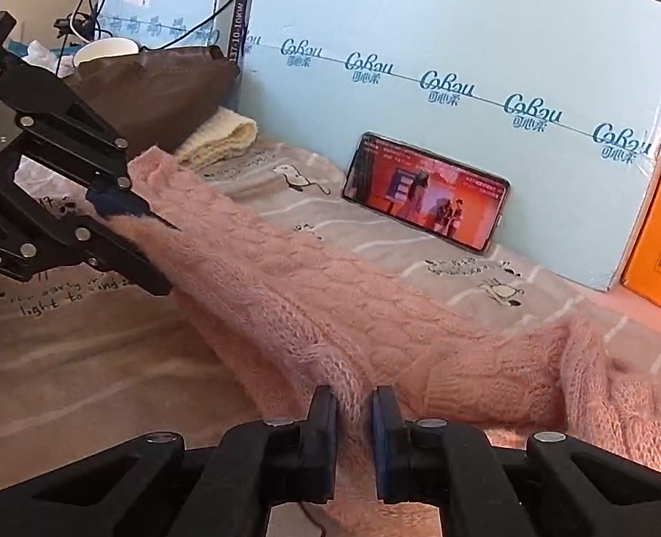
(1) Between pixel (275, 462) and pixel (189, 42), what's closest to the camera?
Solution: Pixel (275, 462).
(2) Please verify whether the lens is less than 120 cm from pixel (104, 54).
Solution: Yes.
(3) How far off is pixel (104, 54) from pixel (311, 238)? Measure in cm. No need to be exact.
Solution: 64 cm.
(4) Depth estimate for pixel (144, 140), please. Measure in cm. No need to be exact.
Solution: 49 cm.
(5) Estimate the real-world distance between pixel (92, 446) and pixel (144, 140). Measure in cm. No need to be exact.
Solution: 36 cm.
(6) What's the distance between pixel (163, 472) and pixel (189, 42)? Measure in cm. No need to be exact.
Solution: 73 cm.
